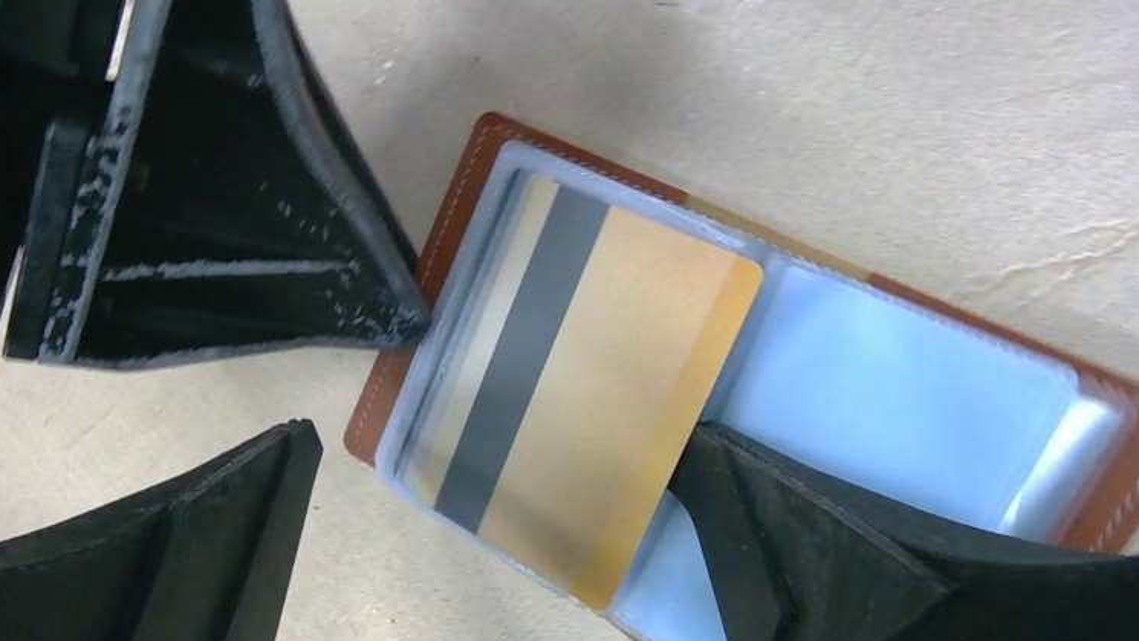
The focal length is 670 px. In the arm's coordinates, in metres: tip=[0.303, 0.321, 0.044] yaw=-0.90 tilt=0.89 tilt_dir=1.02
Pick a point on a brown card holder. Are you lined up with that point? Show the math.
Brown card holder: pixel (1104, 522)
Spot straight below the gripper: (512, 403)
Error right in the image: about 0.116 m
Error up in the image: about -0.019 m
Image right, in the arm's axes = (cos(yaw), sin(yaw)) = (cos(-0.90), sin(-0.90)) = (0.622, -0.783)
Image up, in the arm's axes = (-sin(yaw), cos(yaw)) = (0.783, 0.622)
Move = error right * image right + error up * image up = 0.116 * (0.622, -0.783) + (-0.019) * (0.783, 0.622) = (0.057, -0.103) m
Target = tip + move = (0.303, 0.321) + (0.057, -0.103) = (0.360, 0.218) m
Distance to move = sqrt(0.057^2 + (-0.103)^2) = 0.118 m
Lined up (within 0.02 m)? 0.118 >= 0.02, so no
